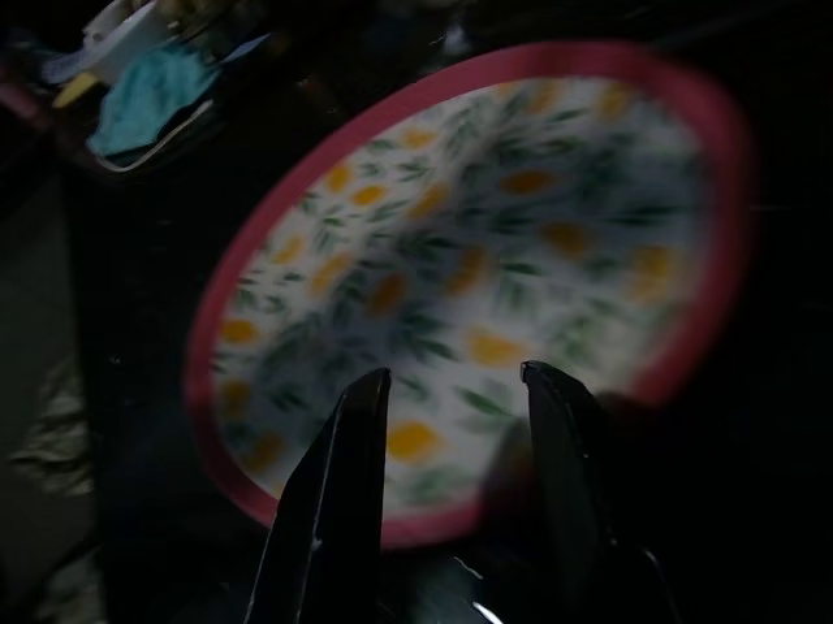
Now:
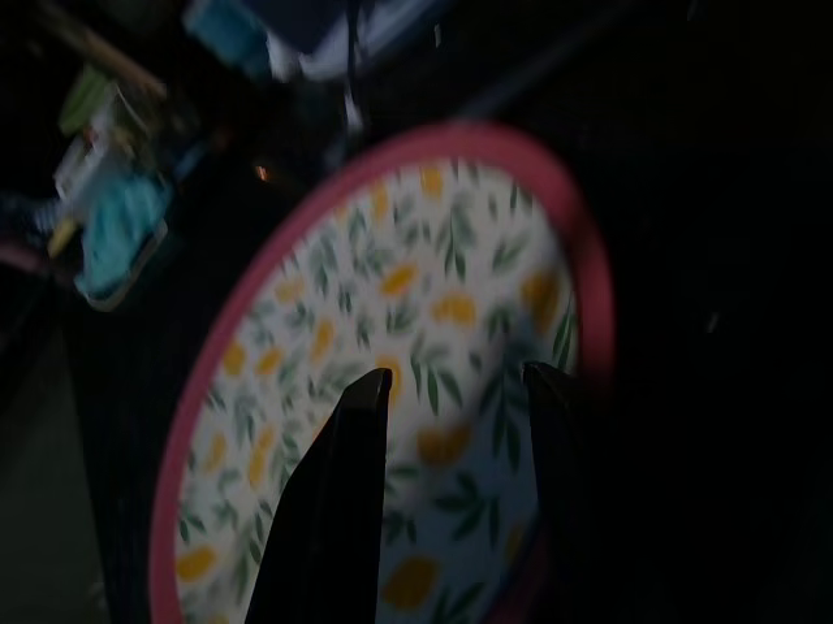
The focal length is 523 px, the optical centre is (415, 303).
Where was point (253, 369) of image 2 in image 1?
[302, 252]
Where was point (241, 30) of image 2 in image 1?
out of view
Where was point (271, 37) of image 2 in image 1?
out of view
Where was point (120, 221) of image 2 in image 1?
[155, 90]
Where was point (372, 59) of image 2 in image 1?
out of view
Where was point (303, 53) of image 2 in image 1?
out of view
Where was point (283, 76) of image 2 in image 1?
out of view
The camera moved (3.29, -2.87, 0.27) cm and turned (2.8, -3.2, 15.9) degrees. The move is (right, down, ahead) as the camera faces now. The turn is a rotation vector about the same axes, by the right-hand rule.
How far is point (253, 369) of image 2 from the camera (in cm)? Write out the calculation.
Same point in image 1: (302, 252)
Lens distortion: small
Without the rotation = (302, 252) rotated by (-2.8, 3.2, -15.9) degrees = (326, 306)
Shift in x = 326 − 253 = 73 px
Pixels from centre = 326 − 415 = -89 px
Depth = (focal length × move right − pixels from centre × move ahead) / shift = (523 × 3.29 − (-89) × 0.27) / 73 = (1720.67 − (-24.03)) / 73 = 1744.7 / 73 = 23.9 cm
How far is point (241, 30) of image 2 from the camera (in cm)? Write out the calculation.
Same point in image 1: out of view, so can't triangulate
Estimated depth ≈ 49.5 cm
